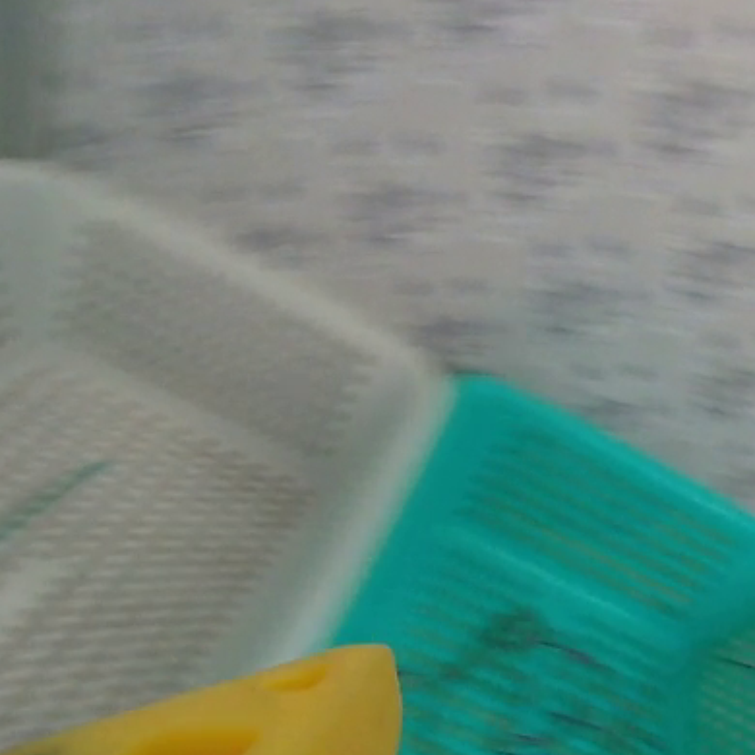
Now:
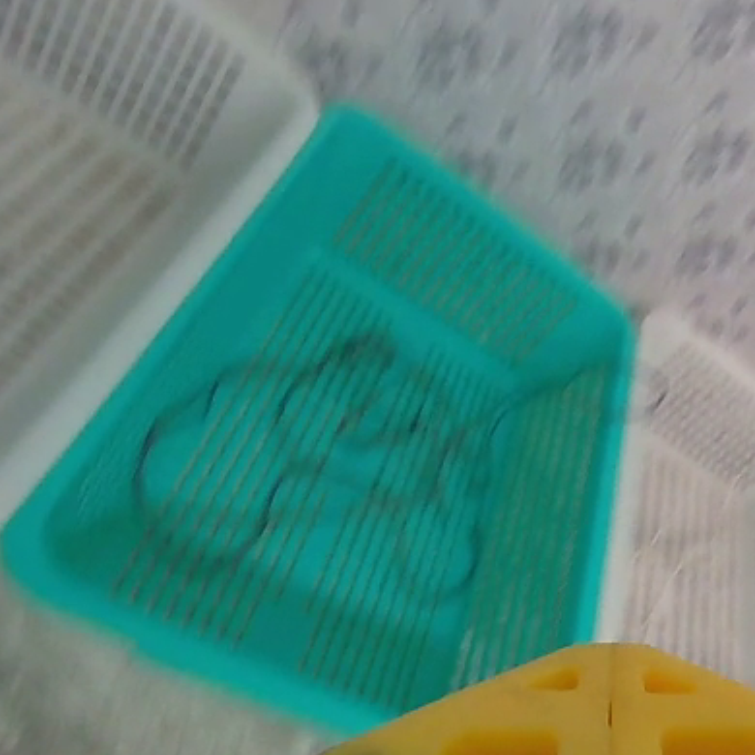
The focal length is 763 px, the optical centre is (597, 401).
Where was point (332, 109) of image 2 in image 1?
[461, 385]
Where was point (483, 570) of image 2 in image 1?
out of view
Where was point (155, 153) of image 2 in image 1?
[291, 453]
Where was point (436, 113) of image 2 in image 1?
[565, 368]
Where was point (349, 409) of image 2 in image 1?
[504, 708]
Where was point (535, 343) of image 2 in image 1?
[697, 593]
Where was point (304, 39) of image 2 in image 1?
[428, 319]
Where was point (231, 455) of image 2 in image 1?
out of view
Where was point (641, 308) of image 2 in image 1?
out of view
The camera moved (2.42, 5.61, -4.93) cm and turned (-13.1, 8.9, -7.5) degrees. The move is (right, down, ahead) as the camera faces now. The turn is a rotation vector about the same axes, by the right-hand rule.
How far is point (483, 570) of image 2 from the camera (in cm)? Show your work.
Match in image 1: out of view, so can't triangulate
Depth ≈ 49.4 cm
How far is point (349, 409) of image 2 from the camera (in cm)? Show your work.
Match in image 1: (504, 708)
Lens distortion: small
With the camera's turn undone = (504, 708) rotated by (13.1, -8.9, 7.5) degrees = (362, 505)
Disparity in y = 505 - 409 = 96 px
Pixels from centre = 505 - 401 = 104 px
Depth = (focal length × move down - pixels from centre × move ahead) / disparity = (763 × 5.61 - 104 × (-4.93)) / 96 = (4280.43 - (-512.72)) / 96 = 4793.15 / 96 = 49.9 cm
